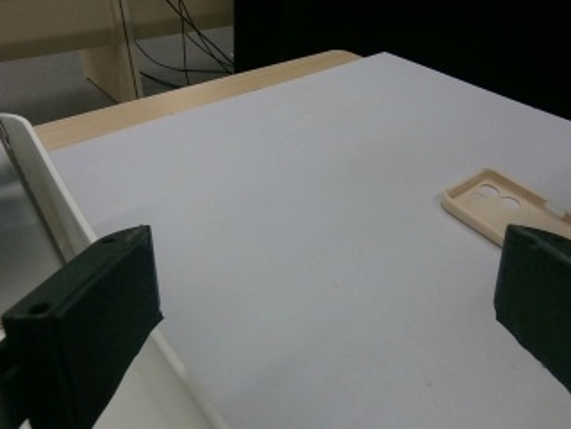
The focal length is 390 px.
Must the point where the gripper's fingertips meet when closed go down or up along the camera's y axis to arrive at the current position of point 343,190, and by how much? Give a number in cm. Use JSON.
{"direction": "up", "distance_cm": 2.9}

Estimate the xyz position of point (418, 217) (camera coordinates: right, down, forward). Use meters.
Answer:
(0.115, 0.002, 0.332)

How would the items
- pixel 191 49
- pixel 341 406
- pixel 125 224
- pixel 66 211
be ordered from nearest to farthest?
pixel 66 211 → pixel 341 406 → pixel 125 224 → pixel 191 49

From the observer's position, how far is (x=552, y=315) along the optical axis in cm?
7.5

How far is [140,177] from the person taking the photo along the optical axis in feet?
1.134

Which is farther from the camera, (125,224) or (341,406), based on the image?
(125,224)

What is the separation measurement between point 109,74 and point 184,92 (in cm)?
147.7

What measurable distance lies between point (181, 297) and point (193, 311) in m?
0.015

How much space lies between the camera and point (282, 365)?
221mm

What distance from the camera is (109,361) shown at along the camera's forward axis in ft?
0.242

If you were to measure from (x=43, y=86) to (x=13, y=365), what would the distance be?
2313mm

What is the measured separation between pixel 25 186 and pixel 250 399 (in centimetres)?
17.0

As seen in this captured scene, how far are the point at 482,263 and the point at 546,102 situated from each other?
2.786 ft

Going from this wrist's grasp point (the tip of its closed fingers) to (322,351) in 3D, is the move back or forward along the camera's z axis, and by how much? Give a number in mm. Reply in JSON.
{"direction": "forward", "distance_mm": 117}

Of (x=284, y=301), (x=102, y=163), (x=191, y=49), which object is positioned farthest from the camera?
(x=191, y=49)

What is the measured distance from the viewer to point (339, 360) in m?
0.226

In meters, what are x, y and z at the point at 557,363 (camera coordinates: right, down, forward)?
(0.054, 0.030, 0.075)

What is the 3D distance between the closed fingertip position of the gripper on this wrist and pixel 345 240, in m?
0.194

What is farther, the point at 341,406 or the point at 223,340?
the point at 223,340

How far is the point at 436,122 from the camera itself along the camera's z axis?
46.3 cm

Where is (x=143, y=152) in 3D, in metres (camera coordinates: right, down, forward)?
(-0.136, -0.059, 0.375)

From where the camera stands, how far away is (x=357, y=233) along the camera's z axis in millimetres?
311

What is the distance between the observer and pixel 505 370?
0.228 m

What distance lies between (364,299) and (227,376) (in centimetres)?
10.3

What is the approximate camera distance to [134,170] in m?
0.353

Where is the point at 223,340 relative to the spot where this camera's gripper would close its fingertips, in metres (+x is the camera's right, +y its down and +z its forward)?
(-0.049, 0.067, 0.118)

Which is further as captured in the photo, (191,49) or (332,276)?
(191,49)
